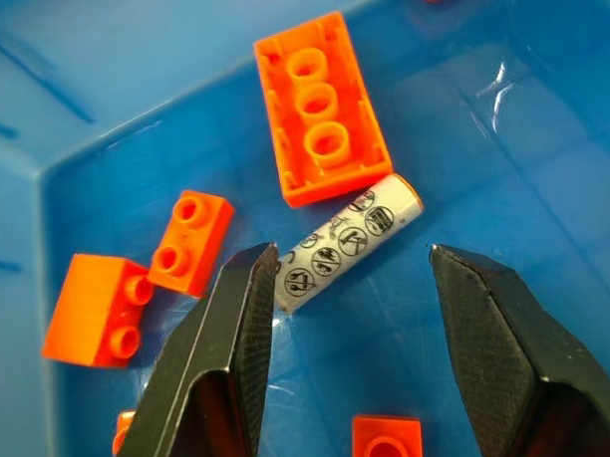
Calculate the distance from the surface at (194, 308) to the surface at (246, 398). In centimetres, please. Leave out the unit. -> 1.8
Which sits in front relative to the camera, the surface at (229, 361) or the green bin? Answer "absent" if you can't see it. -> absent
Straight-line distance, the long orange brick at pixel (322, 109) to the surface at (457, 208) (centimetres)? Leave out the unit. Answer "absent" if you can't see it. -> 5.5
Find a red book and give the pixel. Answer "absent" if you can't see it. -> absent
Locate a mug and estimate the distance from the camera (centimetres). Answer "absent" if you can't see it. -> absent
